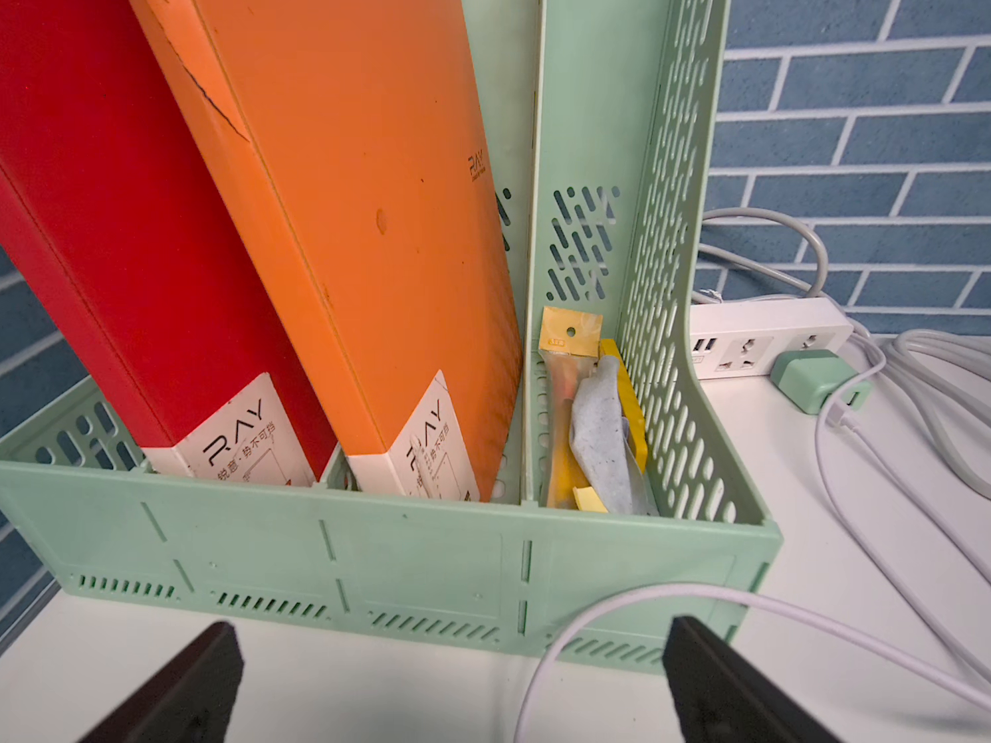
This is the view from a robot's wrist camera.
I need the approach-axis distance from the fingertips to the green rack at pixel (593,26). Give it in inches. Roughly 11.4in
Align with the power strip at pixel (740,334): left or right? Right
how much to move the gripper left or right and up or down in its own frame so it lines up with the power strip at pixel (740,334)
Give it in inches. Right by 8.6in; down by 1.6in
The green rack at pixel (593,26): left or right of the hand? Right
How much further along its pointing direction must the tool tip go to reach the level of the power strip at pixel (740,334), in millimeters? Roughly 252mm
